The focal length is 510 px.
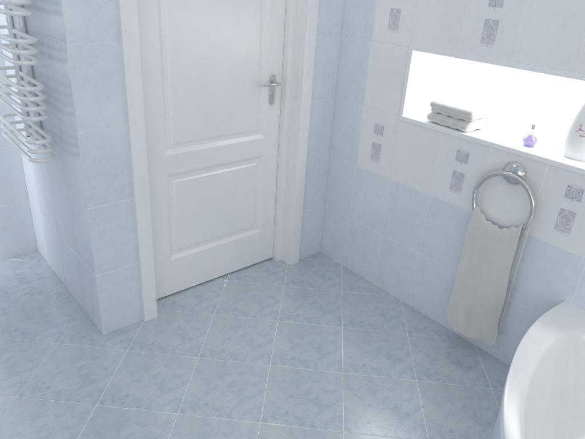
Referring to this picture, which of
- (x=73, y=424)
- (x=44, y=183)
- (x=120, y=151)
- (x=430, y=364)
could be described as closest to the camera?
(x=73, y=424)

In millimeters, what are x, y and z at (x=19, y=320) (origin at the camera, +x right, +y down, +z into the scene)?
(-1344, 496, 2491)

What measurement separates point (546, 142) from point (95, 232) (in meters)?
2.01

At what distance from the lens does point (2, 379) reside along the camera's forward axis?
214 centimetres

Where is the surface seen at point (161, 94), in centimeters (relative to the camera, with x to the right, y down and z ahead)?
(-59, -57, 229)

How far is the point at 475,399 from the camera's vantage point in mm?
2202

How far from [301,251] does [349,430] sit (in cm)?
134

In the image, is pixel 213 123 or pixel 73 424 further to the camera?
pixel 213 123

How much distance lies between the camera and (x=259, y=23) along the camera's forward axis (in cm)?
249

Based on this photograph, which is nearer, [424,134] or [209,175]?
[424,134]

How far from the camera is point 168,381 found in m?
2.19

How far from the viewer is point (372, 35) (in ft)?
8.42

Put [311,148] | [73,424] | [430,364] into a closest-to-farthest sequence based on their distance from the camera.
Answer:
1. [73,424]
2. [430,364]
3. [311,148]

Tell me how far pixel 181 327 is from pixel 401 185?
134 centimetres

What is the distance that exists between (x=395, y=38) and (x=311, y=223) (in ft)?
3.91

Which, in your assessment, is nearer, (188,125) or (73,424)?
(73,424)

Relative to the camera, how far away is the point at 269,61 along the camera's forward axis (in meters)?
2.61

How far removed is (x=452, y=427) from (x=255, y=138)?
1687 millimetres

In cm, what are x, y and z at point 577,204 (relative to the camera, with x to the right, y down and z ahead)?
(113, -6, 200)

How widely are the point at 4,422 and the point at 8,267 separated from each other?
1.21 m

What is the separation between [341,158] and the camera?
2942 mm

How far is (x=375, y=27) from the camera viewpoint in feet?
8.32

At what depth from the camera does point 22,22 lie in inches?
85.0
